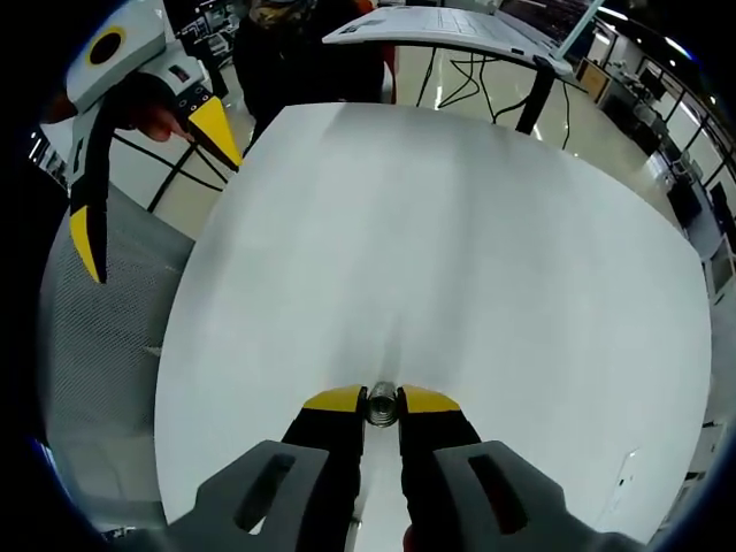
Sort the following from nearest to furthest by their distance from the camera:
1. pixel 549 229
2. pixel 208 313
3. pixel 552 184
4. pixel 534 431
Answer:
pixel 534 431 → pixel 208 313 → pixel 549 229 → pixel 552 184

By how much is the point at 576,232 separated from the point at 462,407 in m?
0.237

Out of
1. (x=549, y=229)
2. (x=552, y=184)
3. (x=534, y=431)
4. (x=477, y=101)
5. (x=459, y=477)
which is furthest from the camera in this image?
(x=477, y=101)

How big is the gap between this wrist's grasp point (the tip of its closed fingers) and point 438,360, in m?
0.066

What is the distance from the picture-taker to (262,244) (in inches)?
8.46

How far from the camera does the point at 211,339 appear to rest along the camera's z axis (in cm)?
18.4

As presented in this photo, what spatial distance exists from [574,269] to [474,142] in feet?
0.654

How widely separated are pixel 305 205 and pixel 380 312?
0.131 meters

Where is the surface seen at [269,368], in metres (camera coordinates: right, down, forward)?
(-0.088, 0.071, 0.176)

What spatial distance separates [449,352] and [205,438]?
0.784 ft

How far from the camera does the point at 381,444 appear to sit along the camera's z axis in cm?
15.4

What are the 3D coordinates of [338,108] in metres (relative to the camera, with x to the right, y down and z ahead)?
(-0.057, -0.258, 0.294)

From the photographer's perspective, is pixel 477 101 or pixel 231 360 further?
pixel 477 101

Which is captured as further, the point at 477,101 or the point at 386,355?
the point at 477,101

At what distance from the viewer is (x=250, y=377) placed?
173 mm

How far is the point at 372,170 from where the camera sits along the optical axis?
24.2 centimetres

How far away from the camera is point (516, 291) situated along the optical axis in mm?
193

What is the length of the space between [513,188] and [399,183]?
0.133 metres

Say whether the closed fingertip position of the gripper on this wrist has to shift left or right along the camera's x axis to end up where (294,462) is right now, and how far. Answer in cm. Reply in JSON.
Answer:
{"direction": "left", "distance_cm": 2.5}

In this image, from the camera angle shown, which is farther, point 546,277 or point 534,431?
point 546,277

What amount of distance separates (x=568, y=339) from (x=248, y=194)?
14.52 inches

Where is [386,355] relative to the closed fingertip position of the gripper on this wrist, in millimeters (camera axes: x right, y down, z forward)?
(3, -5, 53)

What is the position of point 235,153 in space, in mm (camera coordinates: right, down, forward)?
(-78, -71, 104)

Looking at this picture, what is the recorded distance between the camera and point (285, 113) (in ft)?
0.981

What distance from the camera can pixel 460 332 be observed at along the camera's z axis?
0.183 m

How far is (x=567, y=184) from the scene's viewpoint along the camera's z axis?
0.788 feet

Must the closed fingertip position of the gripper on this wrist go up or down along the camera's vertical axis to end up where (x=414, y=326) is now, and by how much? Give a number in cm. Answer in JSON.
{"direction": "up", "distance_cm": 2.7}
